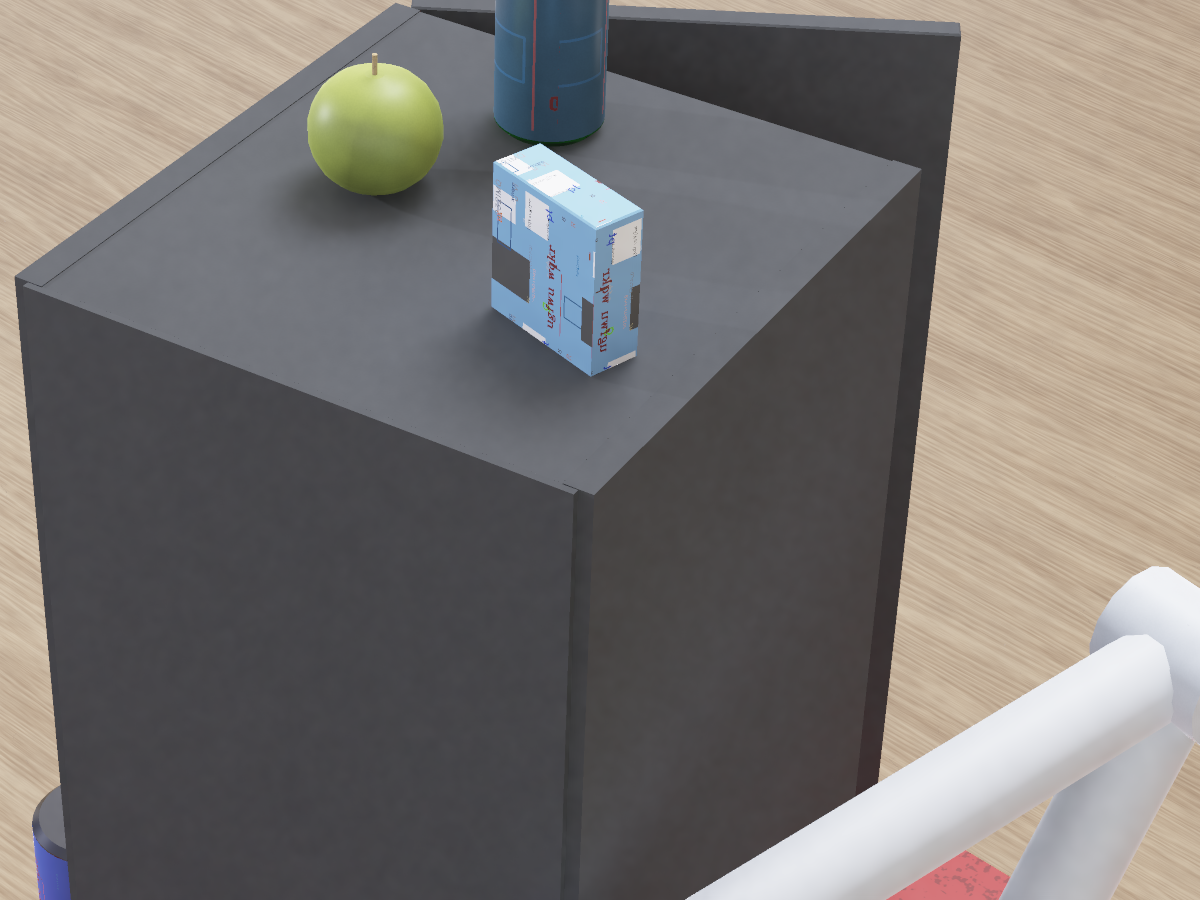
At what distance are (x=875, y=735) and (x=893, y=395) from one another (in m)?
0.370

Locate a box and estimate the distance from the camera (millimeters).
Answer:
(566, 258), 1334 millimeters

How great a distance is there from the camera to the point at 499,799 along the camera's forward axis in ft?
4.610

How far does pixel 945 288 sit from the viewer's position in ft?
11.698

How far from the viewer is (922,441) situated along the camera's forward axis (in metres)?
3.327

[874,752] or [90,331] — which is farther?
[874,752]

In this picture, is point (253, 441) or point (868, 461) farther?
point (868, 461)

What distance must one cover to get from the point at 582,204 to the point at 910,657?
1769mm

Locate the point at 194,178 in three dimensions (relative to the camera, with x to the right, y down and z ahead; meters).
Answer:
(-0.187, -0.125, 1.473)

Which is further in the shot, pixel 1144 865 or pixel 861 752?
pixel 1144 865

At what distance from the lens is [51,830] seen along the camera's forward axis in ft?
5.838

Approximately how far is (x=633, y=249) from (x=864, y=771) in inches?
25.59

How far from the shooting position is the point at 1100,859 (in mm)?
1538

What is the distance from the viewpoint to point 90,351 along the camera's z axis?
1395 millimetres

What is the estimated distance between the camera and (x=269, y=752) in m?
1.473

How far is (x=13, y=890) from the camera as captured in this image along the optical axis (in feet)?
9.012

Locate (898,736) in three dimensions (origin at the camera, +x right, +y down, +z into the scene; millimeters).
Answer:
(276, 265, 2947)

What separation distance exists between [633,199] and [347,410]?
211 millimetres
